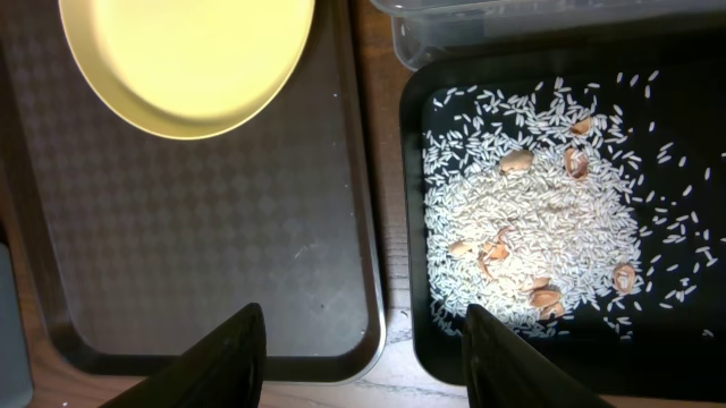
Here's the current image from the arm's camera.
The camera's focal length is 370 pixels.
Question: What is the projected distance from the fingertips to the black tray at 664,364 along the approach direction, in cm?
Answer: Around 9.2 centimeters to go.

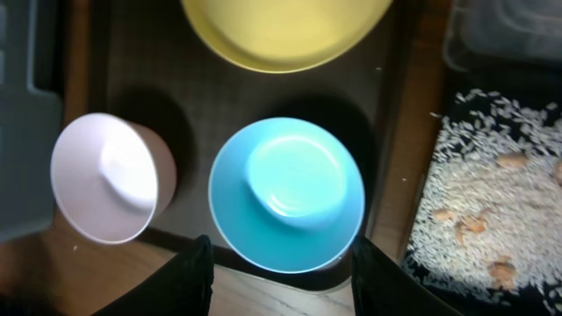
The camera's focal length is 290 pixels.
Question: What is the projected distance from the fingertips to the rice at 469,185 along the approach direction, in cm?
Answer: Around 12.0 centimeters to go.

